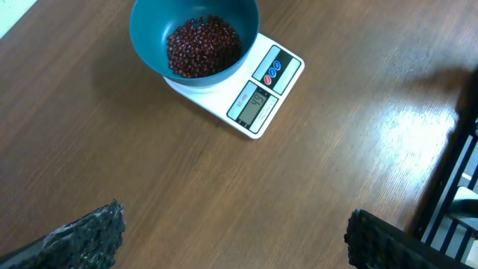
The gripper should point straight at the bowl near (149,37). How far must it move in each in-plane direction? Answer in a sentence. You'd go 128 millimetres left and 45 millimetres up.
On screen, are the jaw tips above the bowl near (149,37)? No.
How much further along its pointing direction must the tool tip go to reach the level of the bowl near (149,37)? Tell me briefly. Approximately 298 millimetres.
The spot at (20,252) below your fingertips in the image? Yes.
